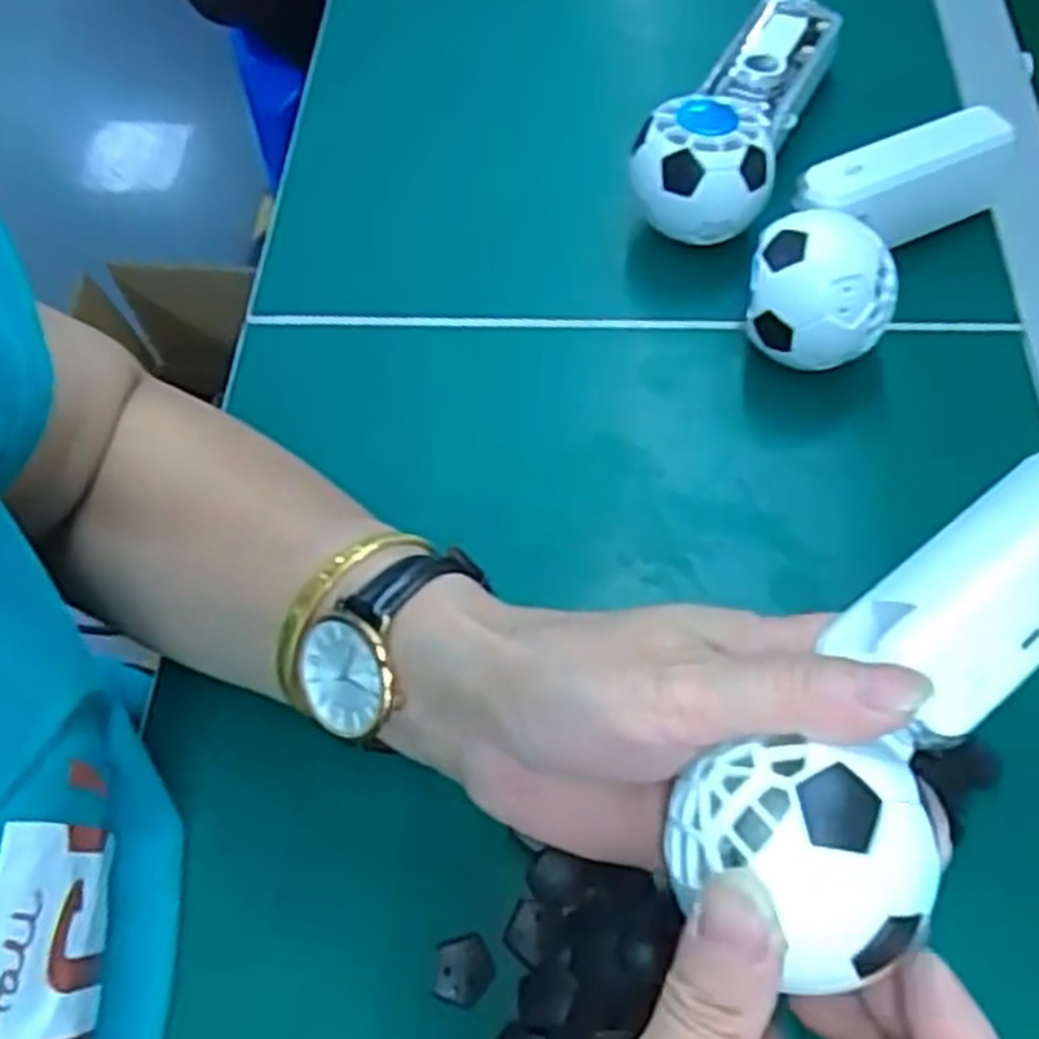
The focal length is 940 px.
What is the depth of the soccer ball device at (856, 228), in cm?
41.1
